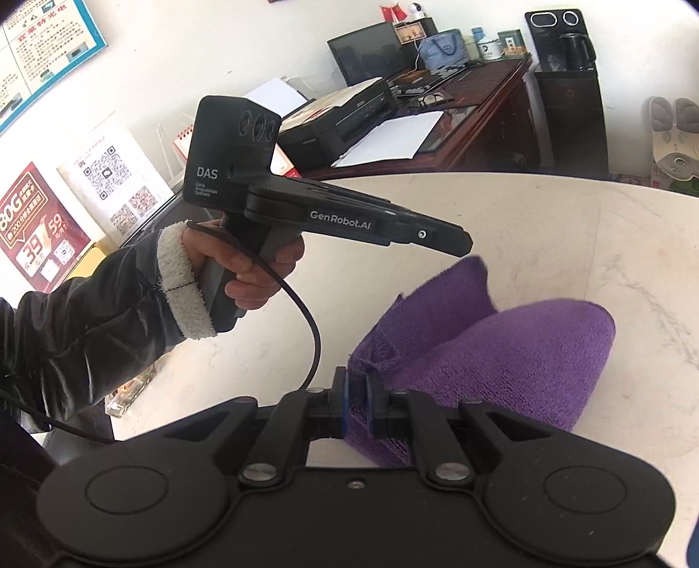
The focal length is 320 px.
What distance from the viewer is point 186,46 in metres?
0.68

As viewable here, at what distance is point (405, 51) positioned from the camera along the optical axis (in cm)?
121.9

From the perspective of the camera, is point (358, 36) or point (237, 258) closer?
point (237, 258)

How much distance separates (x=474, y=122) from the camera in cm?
66.6

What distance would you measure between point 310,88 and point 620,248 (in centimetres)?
110.1

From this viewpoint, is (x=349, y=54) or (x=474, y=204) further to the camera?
(x=349, y=54)

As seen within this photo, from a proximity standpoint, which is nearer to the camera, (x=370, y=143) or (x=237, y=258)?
(x=237, y=258)

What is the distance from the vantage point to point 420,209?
0.43m

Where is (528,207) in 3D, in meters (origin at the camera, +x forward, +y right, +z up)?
(0.336, 0.202, 0.109)

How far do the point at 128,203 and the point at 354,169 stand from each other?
0.53 m

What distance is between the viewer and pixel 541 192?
1.118 feet

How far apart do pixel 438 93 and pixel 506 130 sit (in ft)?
1.28

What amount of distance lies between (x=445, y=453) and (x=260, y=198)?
15.6 centimetres

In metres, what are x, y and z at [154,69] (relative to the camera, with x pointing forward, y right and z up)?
(0.642, -0.602, 0.686)

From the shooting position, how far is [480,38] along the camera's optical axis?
1082 millimetres

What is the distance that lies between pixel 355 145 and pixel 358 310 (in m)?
0.59

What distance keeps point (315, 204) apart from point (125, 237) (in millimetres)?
695

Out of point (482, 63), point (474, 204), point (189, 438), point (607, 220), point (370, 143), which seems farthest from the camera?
point (482, 63)

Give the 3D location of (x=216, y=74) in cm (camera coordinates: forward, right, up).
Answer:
(78.1, -44.4, 71.8)

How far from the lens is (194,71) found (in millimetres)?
729

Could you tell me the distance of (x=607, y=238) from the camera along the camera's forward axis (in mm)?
253

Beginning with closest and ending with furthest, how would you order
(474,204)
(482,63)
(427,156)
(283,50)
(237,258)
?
(237,258) → (474,204) → (427,156) → (283,50) → (482,63)

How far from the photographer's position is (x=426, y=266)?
1.144 feet
